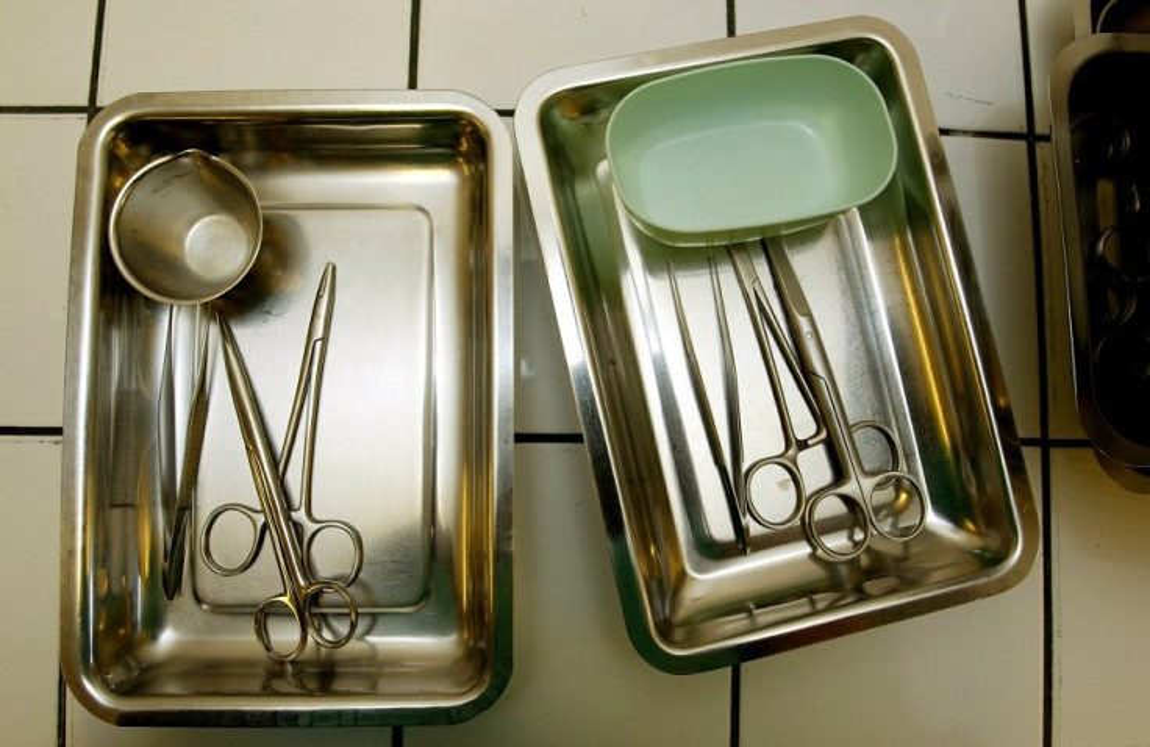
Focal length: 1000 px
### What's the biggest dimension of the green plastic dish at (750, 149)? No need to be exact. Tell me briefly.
Best guess, 0.13 m.

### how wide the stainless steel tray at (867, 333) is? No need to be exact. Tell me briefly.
Best guess: 0.19 m.

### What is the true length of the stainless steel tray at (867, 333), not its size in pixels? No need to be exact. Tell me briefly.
I'd guess 0.28 m.

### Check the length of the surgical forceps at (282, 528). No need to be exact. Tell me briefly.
Roughly 0.16 m at its longest.

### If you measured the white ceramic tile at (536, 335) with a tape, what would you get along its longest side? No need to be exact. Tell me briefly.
close to 0.15 m

